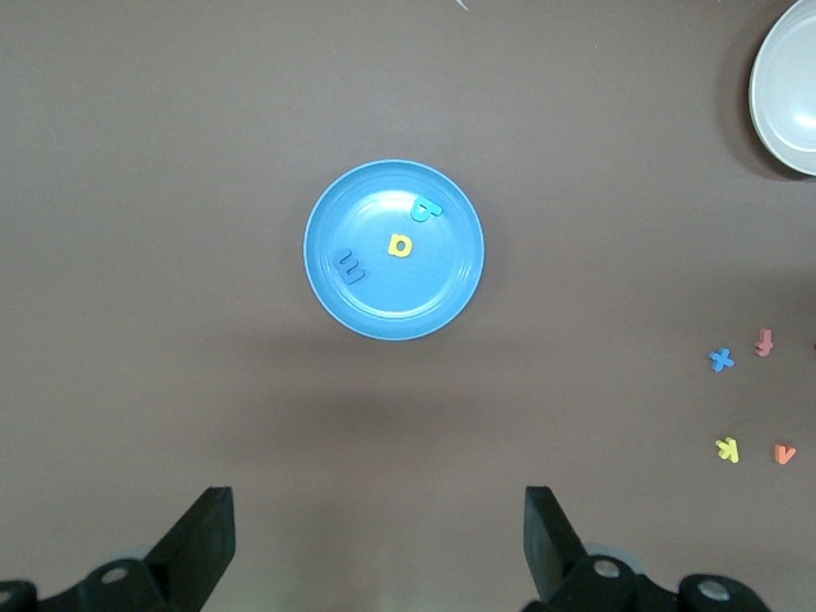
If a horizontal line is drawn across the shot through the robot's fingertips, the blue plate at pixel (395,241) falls above it.
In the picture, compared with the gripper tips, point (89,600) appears lower.
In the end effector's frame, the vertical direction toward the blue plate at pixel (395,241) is up.
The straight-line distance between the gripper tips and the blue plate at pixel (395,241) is 41.3 cm.
